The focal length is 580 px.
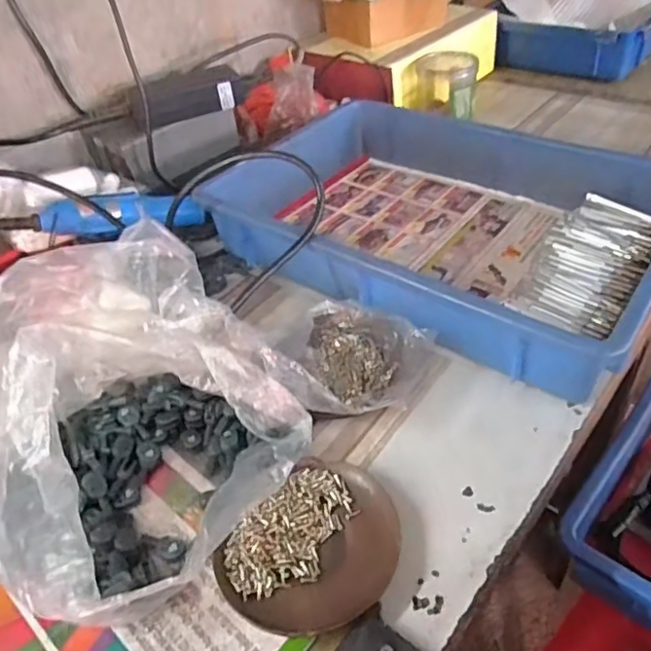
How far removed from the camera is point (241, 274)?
0.62m

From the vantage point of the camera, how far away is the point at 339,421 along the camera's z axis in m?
0.46

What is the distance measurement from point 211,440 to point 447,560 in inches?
7.65

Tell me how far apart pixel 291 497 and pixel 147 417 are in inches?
5.48

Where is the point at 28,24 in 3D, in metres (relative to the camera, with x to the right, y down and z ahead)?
(-0.307, -0.312, 0.610)

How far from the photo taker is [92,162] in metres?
0.71

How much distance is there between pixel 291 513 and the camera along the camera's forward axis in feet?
1.27

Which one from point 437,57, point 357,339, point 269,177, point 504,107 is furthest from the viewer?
point 504,107

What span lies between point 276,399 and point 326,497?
0.08m

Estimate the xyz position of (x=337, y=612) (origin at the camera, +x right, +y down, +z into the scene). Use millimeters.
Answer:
(7, 165, 337)

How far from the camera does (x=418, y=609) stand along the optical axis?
1.143ft

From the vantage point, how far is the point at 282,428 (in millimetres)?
442

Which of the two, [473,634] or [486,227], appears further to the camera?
[473,634]

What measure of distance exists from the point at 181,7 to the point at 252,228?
0.36 meters

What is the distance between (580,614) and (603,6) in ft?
3.17

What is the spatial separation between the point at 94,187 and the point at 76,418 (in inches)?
11.07

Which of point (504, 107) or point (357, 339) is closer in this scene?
point (357, 339)

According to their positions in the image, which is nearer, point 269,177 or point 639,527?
point 639,527

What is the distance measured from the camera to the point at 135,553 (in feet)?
1.27

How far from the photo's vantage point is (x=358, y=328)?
0.52 metres

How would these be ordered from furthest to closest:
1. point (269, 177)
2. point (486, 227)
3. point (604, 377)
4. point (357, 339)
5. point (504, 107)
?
1. point (504, 107)
2. point (269, 177)
3. point (486, 227)
4. point (357, 339)
5. point (604, 377)

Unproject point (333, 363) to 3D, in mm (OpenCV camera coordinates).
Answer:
(7, 32, 496)

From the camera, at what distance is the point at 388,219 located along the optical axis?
658mm
